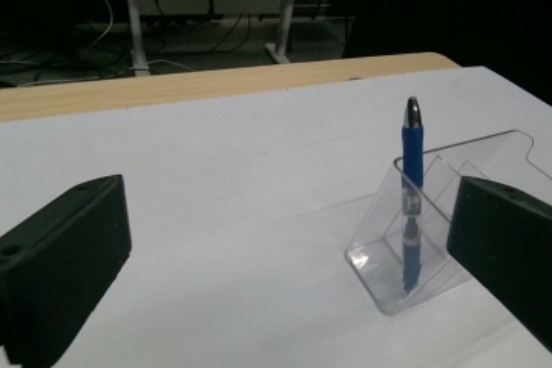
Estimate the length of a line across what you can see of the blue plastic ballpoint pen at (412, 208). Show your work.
True size: about 12.4 cm
Edge pixels: (412, 97), (412, 289)
Apparent size = 289 - 97 = 192 px
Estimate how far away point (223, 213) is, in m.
0.283
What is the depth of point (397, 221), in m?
0.209
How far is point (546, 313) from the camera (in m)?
0.070
